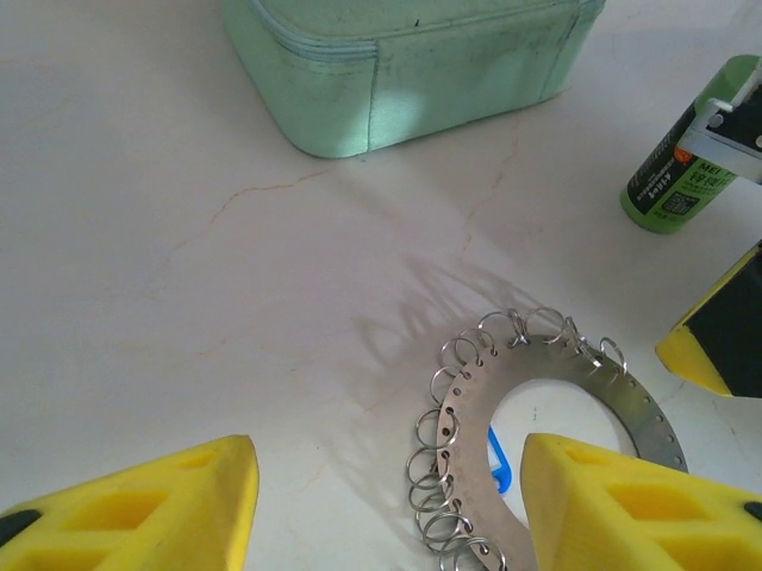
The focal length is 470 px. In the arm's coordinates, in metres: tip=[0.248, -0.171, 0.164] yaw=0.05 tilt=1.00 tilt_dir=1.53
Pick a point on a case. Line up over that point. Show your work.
Case: pixel (355, 76)
Spot straight below the gripper: (346, 522)
Error right in the image: about -0.007 m
Error up in the image: about 0.233 m
Image right, in the arm's axes = (cos(yaw), sin(yaw)) = (cos(0.05), sin(0.05)) = (0.999, 0.050)
Image up, in the arm's axes = (-sin(yaw), cos(yaw)) = (-0.050, 0.999)
Move = error right * image right + error up * image up = -0.007 * (0.999, 0.050) + 0.233 * (-0.050, 0.999) = (-0.019, 0.232) m
New position = tip + move = (0.248, -0.171) + (-0.019, 0.232) = (0.229, 0.061) m
Length of the move = sqrt((-0.019)^2 + 0.232^2) = 0.233 m
Already lined up (within 0.02 m)? 0.233 >= 0.02, so no
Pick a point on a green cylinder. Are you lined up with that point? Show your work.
Green cylinder: pixel (675, 183)
Spot straight below the gripper: (346, 522)
Error right in the image: about 0.201 m
Error up in the image: about 0.190 m
Image right, in the arm's axes = (cos(yaw), sin(yaw)) = (cos(0.05), sin(0.05)) = (0.999, 0.050)
Image up, in the arm's axes = (-sin(yaw), cos(yaw)) = (-0.050, 0.999)
Move = error right * image right + error up * image up = 0.201 * (0.999, 0.050) + 0.190 * (-0.050, 0.999) = (0.191, 0.200) m
New position = tip + move = (0.248, -0.171) + (0.191, 0.200) = (0.439, 0.029) m
Length of the move = sqrt(0.191^2 + 0.200^2) = 0.277 m
Lined up (within 0.02 m)? 0.277 >= 0.02, so no
